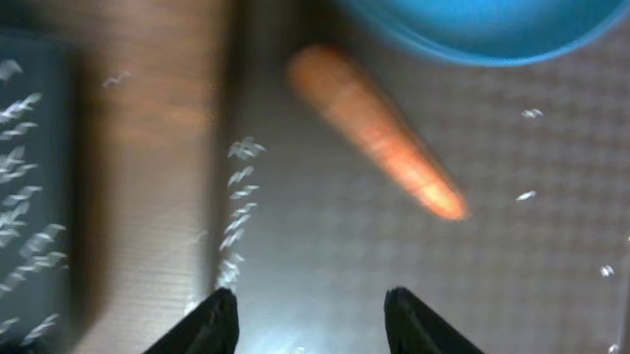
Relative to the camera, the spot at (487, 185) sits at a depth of twenty-two centimetres.
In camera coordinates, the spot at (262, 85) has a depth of nineteen centimetres.
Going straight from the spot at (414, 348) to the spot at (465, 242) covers sixteen centimetres.
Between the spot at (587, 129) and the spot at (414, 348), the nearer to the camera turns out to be the spot at (414, 348).
